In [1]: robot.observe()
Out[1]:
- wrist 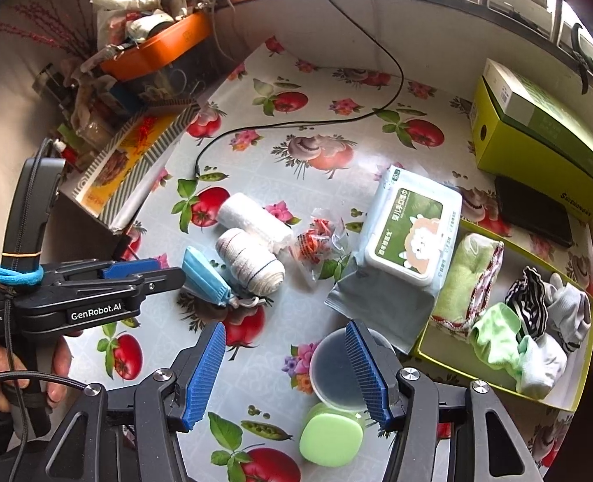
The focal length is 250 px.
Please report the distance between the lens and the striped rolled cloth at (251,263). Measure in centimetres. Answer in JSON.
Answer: {"value_cm": 25.0}
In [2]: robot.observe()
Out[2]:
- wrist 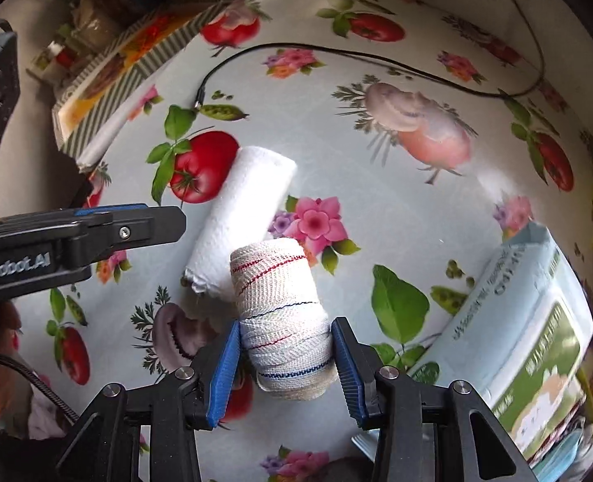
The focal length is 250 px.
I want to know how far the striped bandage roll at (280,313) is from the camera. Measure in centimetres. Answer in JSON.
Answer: {"value_cm": 10.7}
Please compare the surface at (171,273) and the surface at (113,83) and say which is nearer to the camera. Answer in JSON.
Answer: {"value": "surface at (171,273)"}
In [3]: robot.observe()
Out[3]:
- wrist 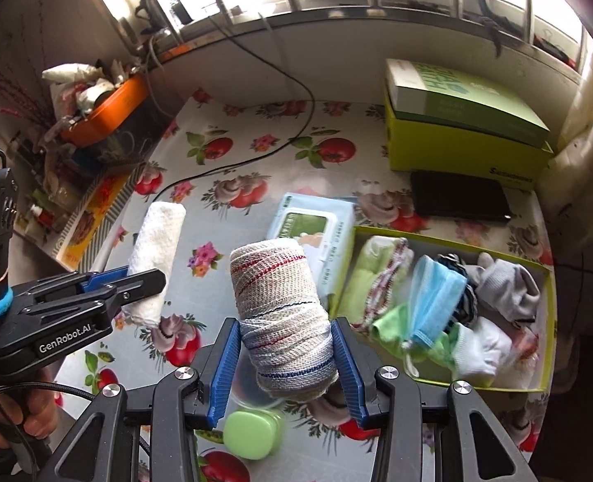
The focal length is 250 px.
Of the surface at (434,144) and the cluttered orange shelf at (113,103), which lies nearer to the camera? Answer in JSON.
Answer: {"value": "surface at (434,144)"}
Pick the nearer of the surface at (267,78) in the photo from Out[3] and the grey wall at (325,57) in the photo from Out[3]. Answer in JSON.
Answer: {"value": "grey wall at (325,57) in the photo from Out[3]"}
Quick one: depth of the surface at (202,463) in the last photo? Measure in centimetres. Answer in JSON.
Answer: {"value_cm": 20.5}
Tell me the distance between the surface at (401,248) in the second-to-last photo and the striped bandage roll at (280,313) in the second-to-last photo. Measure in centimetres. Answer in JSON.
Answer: {"value_cm": 9.2}
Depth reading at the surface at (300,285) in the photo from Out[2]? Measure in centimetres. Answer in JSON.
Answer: {"value_cm": 11.4}
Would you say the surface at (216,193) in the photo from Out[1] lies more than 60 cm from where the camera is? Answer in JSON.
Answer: {"value": false}
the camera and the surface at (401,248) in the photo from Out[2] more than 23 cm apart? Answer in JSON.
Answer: {"value": false}
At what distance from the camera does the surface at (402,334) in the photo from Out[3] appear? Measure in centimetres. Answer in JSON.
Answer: {"value_cm": 21.7}
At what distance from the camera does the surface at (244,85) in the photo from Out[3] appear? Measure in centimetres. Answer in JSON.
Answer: {"value_cm": 48.6}
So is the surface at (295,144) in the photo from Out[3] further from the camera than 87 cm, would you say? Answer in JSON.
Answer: {"value": false}
